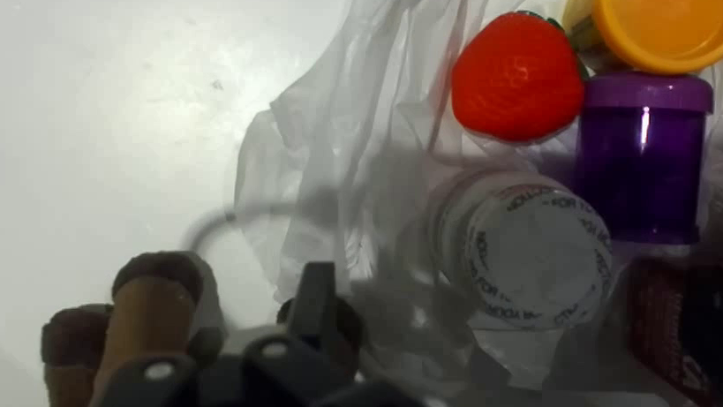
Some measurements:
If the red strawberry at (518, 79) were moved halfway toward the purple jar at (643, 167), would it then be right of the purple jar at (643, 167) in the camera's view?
No.

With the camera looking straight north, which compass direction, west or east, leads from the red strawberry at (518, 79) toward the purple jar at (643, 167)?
East.

